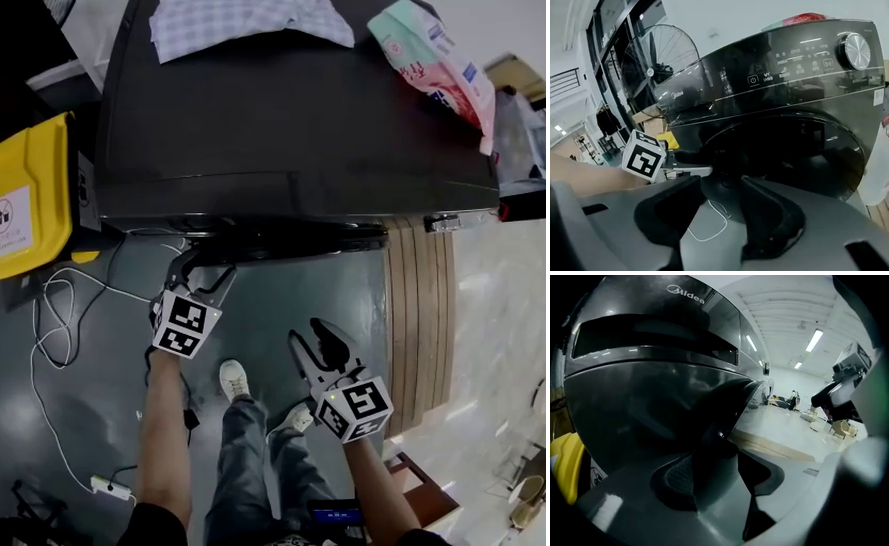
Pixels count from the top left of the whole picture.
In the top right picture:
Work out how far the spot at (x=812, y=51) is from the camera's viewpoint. About 11.4 centimetres
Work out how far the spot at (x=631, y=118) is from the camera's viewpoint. About 229.4 centimetres
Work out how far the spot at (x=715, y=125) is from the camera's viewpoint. About 25.6 centimetres
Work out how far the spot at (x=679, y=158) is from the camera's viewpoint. About 26.1 centimetres
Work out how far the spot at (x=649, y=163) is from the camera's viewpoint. About 18.3 centimetres
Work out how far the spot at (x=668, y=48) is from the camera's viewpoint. About 66.5 centimetres
